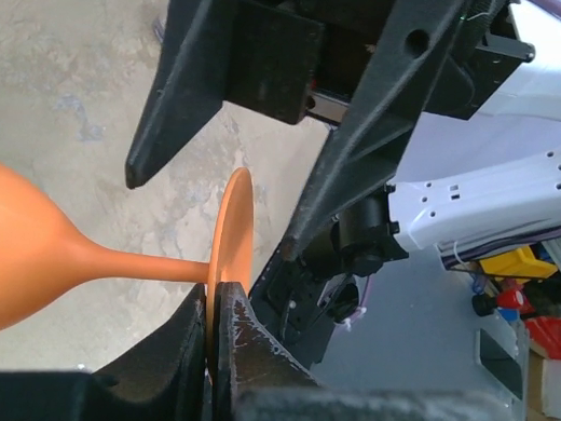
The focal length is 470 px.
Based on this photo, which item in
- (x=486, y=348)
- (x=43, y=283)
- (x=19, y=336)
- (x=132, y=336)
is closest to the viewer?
(x=43, y=283)

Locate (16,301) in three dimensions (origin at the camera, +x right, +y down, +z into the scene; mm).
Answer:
(-88, 31, 148)

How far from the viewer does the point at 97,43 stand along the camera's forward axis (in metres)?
0.506

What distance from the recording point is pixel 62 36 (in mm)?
477

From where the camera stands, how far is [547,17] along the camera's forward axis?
0.301 metres

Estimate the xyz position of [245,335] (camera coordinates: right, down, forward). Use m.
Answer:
(-0.008, 0.027, 0.100)

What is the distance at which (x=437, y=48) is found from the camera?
0.166 metres

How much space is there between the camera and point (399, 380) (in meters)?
0.655

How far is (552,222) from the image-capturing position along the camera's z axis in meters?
0.442

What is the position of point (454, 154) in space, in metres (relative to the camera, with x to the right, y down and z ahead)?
(0.279, -0.089, 0.769)

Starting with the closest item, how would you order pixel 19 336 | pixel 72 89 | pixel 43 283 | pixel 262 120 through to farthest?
pixel 43 283
pixel 19 336
pixel 72 89
pixel 262 120

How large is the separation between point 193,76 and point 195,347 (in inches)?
4.62

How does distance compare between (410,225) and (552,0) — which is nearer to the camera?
(552,0)

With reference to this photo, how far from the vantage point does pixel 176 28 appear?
0.557 feet

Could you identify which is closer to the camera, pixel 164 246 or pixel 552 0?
pixel 552 0

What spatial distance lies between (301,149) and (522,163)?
12.68 inches

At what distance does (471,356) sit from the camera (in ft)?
2.671

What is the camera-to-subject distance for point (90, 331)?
0.395 m

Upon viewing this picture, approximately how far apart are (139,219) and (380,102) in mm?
362

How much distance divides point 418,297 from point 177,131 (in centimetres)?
65.7

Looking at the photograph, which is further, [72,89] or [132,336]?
[72,89]

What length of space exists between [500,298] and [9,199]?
2.878 feet

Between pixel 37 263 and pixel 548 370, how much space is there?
318.6 cm
